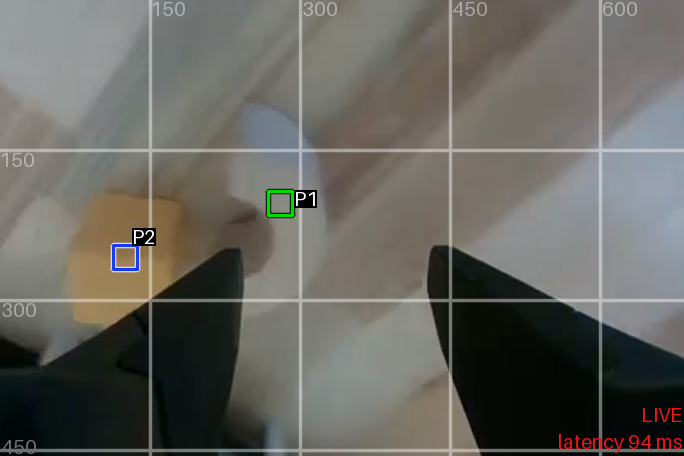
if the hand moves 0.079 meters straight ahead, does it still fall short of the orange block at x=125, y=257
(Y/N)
N
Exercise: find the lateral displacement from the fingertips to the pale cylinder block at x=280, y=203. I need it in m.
left: 0.012 meters
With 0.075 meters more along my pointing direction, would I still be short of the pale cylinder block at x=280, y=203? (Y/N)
N
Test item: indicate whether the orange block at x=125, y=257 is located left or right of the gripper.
left
